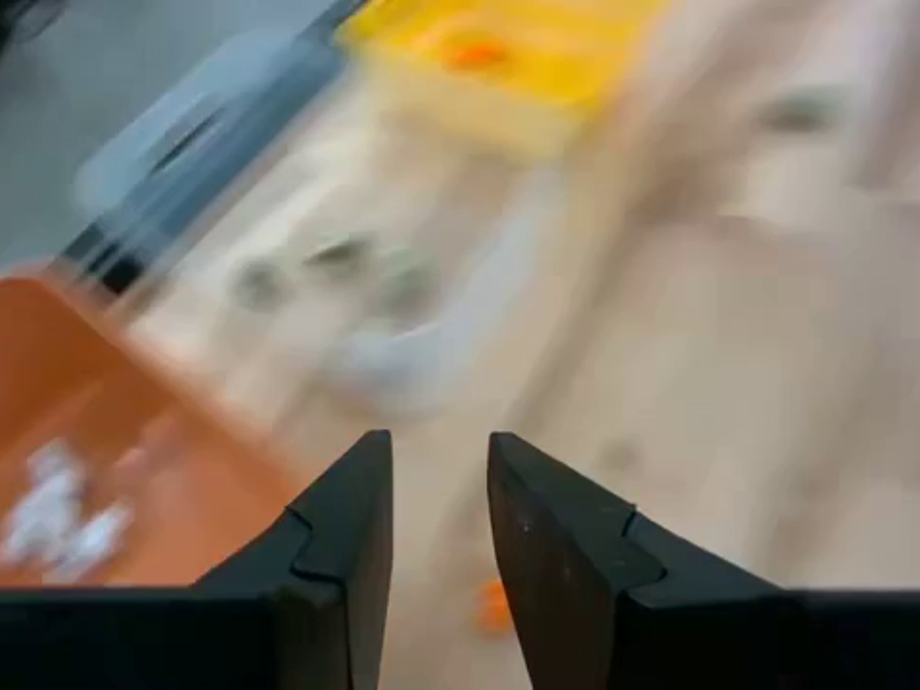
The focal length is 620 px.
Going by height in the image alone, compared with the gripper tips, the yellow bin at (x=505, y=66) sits higher.
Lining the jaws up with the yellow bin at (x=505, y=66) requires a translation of 68 mm right and 93 mm up.
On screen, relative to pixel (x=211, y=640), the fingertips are higher.
